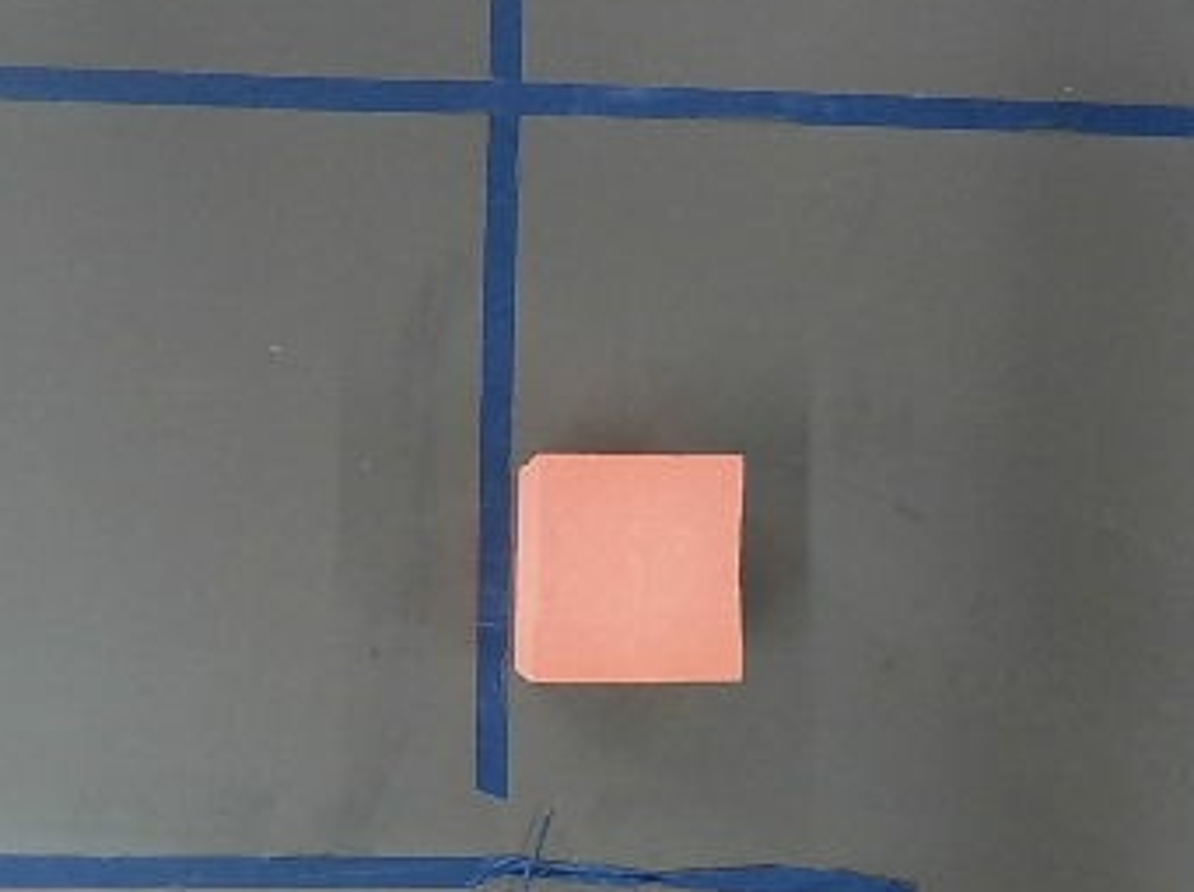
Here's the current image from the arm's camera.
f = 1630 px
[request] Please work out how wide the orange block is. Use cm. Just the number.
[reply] 6.1
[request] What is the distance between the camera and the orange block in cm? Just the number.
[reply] 44.8
